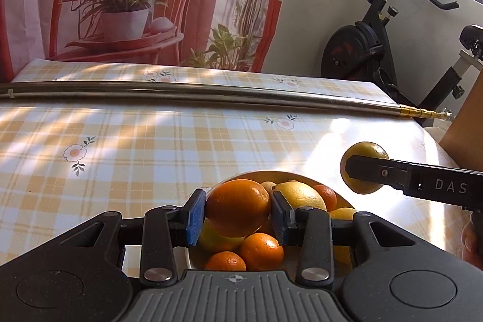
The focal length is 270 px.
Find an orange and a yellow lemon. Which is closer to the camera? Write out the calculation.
Orange: pixel (238, 206), depth: about 13.5 cm
Yellow lemon: pixel (299, 194), depth: about 24.0 cm
Depths: 13.5 < 24.0
Closer: orange
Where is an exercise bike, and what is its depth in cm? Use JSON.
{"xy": [357, 53], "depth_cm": 124.8}
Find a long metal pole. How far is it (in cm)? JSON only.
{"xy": [18, 90], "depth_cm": 33.3}
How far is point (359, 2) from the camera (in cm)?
143.1
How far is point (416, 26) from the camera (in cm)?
112.6
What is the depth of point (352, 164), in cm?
20.1
